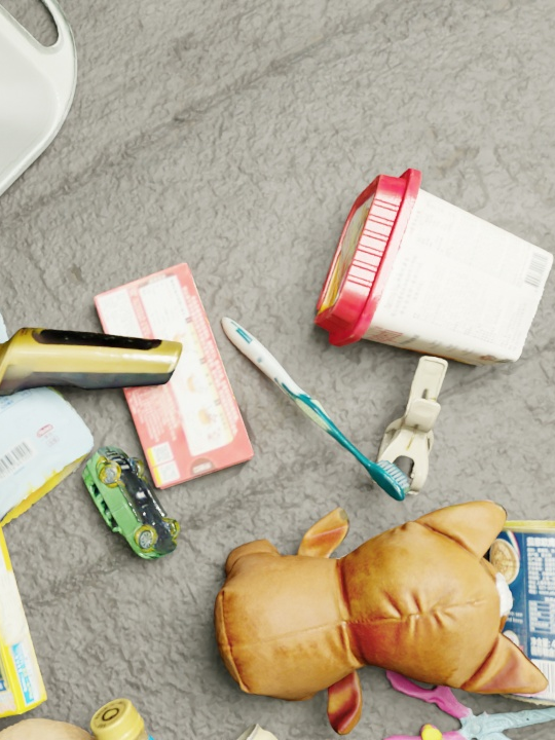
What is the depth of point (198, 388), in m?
0.683
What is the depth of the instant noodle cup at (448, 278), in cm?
63.4
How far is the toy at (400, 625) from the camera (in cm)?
61.6
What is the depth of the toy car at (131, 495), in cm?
68.3
